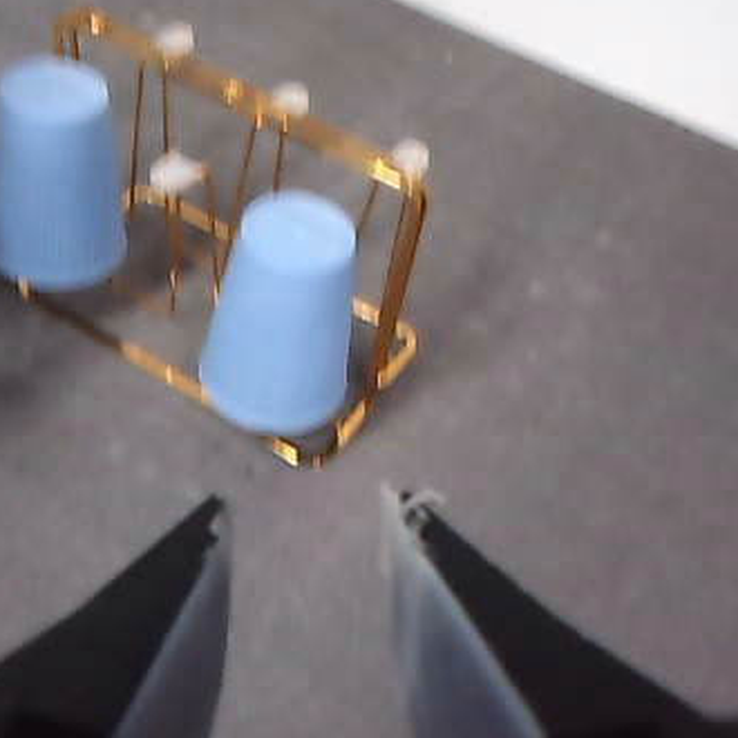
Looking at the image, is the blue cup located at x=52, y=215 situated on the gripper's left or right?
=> left
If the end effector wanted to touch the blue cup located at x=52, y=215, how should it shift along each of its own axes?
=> left by 143 mm / down by 66 mm / forward by 401 mm
